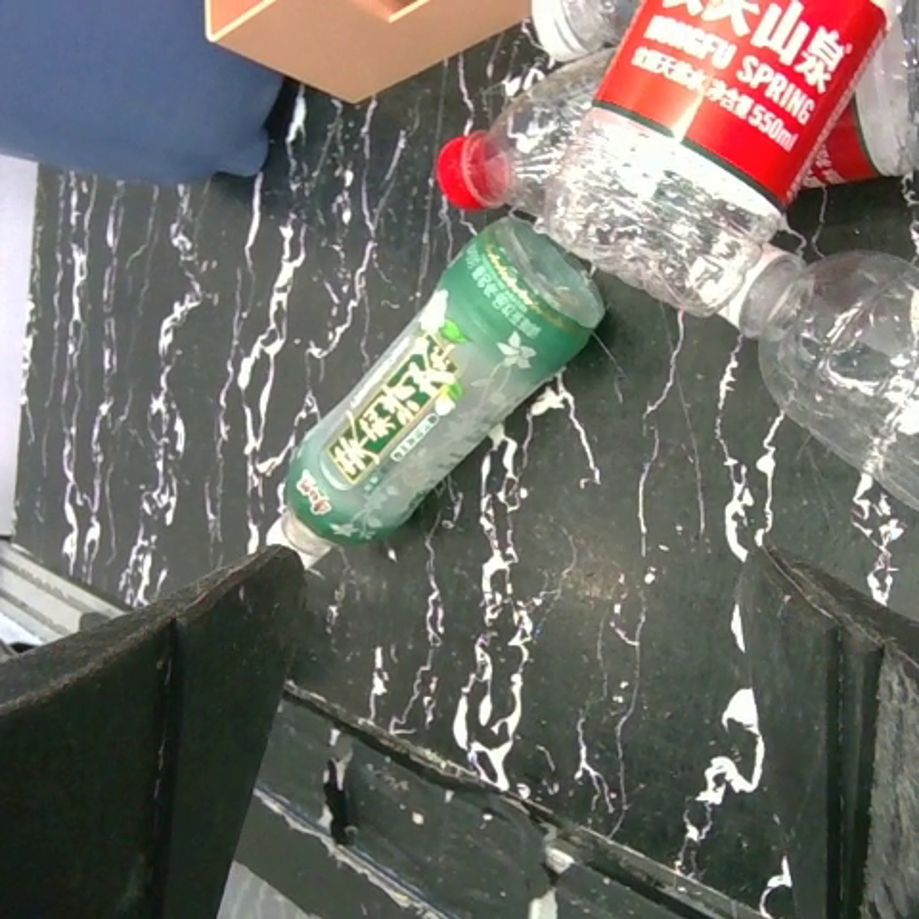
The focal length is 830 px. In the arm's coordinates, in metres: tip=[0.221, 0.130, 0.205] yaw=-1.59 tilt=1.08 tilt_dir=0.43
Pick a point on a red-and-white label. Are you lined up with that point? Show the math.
Red-and-white label: pixel (734, 71)
Spot straight below the gripper: (867, 532)
Error right in the image ≈ 0.011 m, after correcting for the viewing angle (in raw pixels, the point is left of the landing spot)
Error up in the image ≈ 0.116 m
Image right, in the arm's axes = (cos(yaw), sin(yaw)) = (cos(-1.59), sin(-1.59)) = (-0.019, -1.000)
Image up, in the arm's axes = (-sin(yaw), cos(yaw)) = (1.000, -0.019)
Move = error right · image right + error up · image up = 0.011 · (-0.019, -1.000) + 0.116 · (1.000, -0.019) = (0.116, -0.013) m
Target = tip + move = (0.221, 0.130) + (0.116, -0.013) = (0.337, 0.117) m
Distance to move = √(0.116² + (-0.013)²) = 0.117 m
Lined up (within 0.02 m)? 0.117 ≥ 0.02, so no
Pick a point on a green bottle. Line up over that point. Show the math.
Green bottle: pixel (510, 316)
Spot straight below the gripper: (867, 532)
Error right in the image ≈ -0.118 m
Error up in the image ≈ 0.085 m
Image right, in the arm's axes = (cos(yaw), sin(yaw)) = (cos(-1.59), sin(-1.59)) = (-0.019, -1.000)
Image up, in the arm's axes = (-sin(yaw), cos(yaw)) = (1.000, -0.019)
Move = error right · image right + error up · image up = -0.118 · (-0.019, -1.000) + 0.085 · (1.000, -0.019) = (0.087, 0.116) m
Target = tip + move = (0.221, 0.130) + (0.087, 0.116) = (0.308, 0.246) m
Distance to move = √(0.087² + 0.116²) = 0.145 m
Lined up before the move (within 0.02 m)? 0.145 ≥ 0.02, so no
